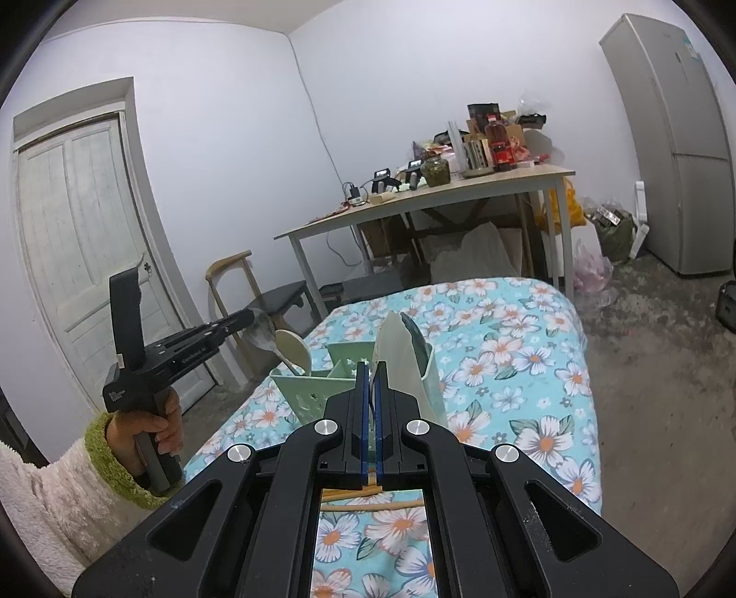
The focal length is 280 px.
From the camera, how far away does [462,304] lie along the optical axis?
0.579 m

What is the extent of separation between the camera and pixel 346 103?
198.6cm

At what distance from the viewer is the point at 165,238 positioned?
1.157m

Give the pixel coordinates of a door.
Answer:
[83,207]

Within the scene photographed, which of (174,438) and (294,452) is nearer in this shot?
(294,452)

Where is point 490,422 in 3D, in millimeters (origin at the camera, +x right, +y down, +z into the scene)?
(139, 146, 303)

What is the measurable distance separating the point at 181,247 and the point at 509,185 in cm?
151.8

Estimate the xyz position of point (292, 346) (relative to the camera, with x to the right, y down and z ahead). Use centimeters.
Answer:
(-10.4, 5.4, 33.9)

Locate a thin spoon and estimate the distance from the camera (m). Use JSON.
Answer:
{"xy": [259, 331], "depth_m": 0.283}

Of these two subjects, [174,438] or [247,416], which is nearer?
[174,438]

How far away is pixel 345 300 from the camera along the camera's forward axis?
1.401 m

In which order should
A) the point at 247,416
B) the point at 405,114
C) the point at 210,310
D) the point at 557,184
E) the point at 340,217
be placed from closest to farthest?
the point at 247,416 → the point at 557,184 → the point at 340,217 → the point at 210,310 → the point at 405,114

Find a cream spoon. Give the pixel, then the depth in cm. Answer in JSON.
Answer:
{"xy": [291, 349], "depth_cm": 34.1}

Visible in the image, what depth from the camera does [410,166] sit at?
4.312 feet

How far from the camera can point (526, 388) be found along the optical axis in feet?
1.050

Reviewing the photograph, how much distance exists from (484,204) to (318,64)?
1.987m

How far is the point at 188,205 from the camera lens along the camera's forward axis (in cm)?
124.7

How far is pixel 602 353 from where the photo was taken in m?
0.875

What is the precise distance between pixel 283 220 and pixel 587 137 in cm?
228.6

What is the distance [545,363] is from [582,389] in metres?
0.071
